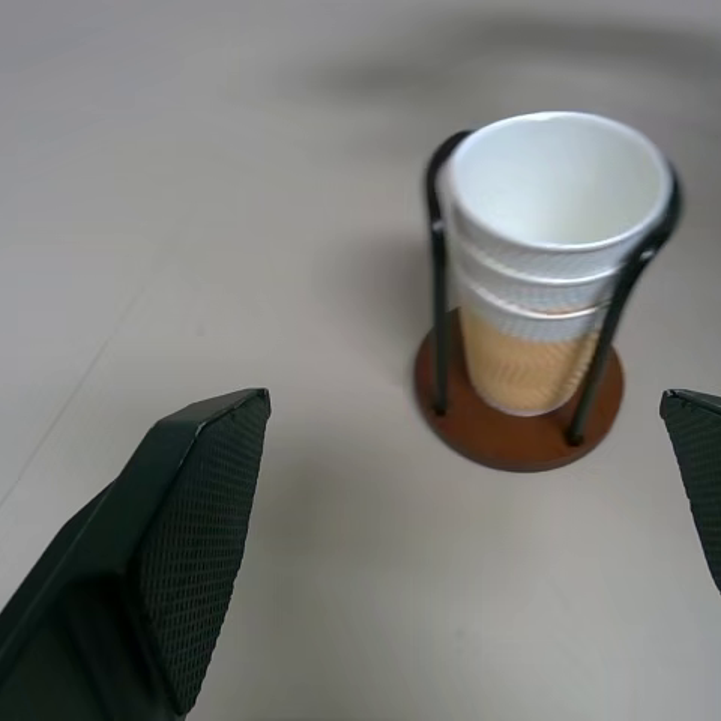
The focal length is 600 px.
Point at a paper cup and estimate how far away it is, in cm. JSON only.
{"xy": [555, 194], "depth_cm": 23.5}
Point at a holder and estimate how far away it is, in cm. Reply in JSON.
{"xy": [503, 442], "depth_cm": 27.5}
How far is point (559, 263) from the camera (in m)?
0.19
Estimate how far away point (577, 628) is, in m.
0.24
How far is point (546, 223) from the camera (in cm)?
24.4
